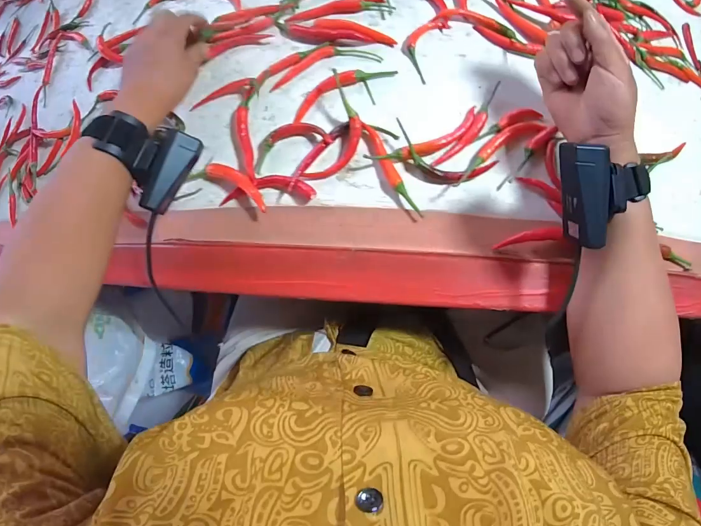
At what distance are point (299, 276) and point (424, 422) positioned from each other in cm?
17.2

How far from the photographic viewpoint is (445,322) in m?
0.43

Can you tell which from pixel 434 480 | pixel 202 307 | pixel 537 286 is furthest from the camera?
pixel 202 307

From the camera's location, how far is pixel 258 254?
328mm

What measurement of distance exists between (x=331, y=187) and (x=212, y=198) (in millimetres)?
114

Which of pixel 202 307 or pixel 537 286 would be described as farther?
pixel 202 307

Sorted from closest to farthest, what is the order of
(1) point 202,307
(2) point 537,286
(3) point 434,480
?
(3) point 434,480 < (2) point 537,286 < (1) point 202,307

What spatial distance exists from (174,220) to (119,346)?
21.1cm

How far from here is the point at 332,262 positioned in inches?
12.74

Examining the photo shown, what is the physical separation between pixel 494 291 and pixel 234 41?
0.35m

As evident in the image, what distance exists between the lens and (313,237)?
1.101 ft

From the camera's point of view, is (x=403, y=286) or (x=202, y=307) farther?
(x=202, y=307)

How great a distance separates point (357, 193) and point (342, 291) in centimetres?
8.6

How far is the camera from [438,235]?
325mm

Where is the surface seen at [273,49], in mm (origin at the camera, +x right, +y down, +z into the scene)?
(-74, -215, 346)

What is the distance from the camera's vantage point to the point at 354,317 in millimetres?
421

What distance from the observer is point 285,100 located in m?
0.34

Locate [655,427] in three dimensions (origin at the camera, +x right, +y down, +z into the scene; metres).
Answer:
(0.219, 0.110, 0.195)

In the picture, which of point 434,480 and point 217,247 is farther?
point 217,247

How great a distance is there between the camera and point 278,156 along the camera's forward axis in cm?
34.4

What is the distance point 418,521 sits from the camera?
0.482 ft

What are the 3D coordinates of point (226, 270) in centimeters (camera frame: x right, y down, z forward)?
(-10.7, 0.6, 32.7)

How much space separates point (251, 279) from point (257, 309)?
0.15m
